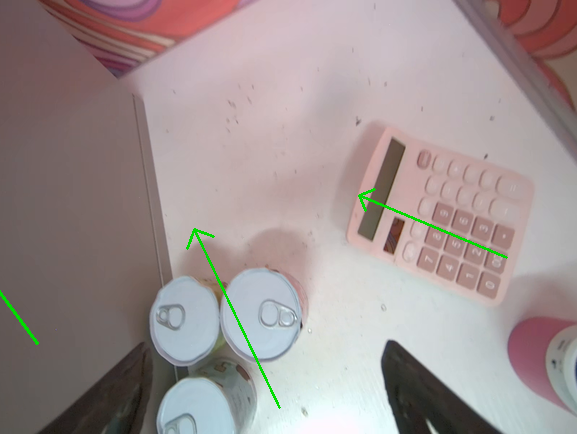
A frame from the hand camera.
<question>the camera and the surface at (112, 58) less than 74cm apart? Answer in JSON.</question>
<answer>{"value": true}</answer>
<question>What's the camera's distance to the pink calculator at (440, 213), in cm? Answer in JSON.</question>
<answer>{"value_cm": 24.6}</answer>
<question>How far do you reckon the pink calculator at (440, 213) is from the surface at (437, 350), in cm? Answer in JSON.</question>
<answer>{"value_cm": 11.8}</answer>
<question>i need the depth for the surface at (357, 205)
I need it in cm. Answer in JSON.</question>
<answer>{"value_cm": 23.8}</answer>
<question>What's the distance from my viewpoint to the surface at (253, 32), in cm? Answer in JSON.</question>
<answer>{"value_cm": 37.1}</answer>
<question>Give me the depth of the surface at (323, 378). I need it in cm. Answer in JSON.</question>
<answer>{"value_cm": 24.9}</answer>
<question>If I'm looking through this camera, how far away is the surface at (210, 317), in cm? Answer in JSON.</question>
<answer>{"value_cm": 22.1}</answer>
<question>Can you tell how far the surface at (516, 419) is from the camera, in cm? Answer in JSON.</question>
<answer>{"value_cm": 22.2}</answer>
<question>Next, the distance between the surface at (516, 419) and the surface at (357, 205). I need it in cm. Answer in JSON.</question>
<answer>{"value_cm": 20.6}</answer>
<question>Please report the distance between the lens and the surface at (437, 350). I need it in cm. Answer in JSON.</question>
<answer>{"value_cm": 24.0}</answer>
